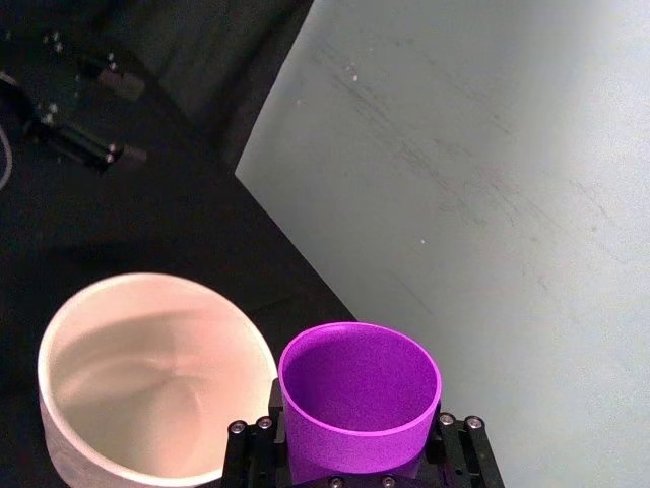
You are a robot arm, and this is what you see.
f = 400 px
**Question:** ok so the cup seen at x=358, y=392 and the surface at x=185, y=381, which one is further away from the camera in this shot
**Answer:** The surface at x=185, y=381

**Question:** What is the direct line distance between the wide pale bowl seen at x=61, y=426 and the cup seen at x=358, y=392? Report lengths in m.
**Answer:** 0.135 metres

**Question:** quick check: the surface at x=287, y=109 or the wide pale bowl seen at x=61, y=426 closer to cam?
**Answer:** The wide pale bowl seen at x=61, y=426

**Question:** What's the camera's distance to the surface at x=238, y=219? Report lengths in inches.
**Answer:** 20.5 inches

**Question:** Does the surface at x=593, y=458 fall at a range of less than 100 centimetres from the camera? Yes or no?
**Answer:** Yes

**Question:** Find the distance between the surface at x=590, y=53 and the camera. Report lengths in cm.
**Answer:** 58.5 centimetres

